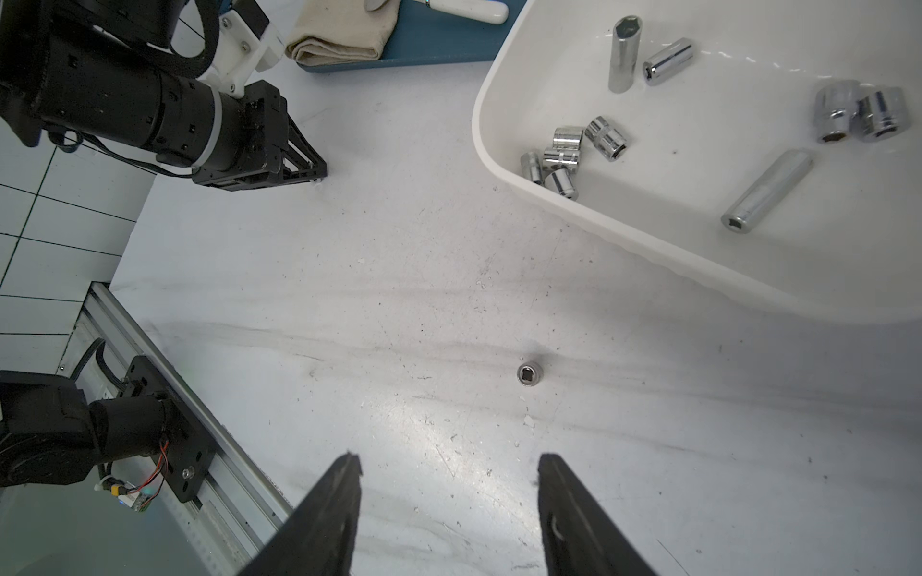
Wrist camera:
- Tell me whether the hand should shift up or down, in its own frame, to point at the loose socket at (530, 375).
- Down.
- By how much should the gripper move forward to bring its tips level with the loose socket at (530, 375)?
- About 0.112 m.
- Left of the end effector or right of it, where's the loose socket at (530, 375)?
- Right.
